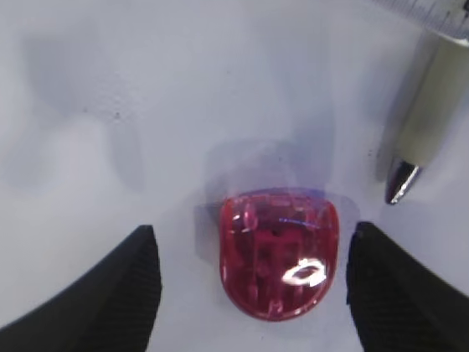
Operator: How far apart sideways are the gripper tips and the red pencil sharpener located at (280,253), and in what direction?
Robot: 0.9 centimeters to the right
Operator: What's the end-effector-frame vertical offset between the gripper's line and the red pencil sharpener located at (280,253)?
Robot: 0.8 centimeters down
Operator: So how far away from us is the red pencil sharpener located at (280,253) in this picture?
Robot: 12.7 centimeters
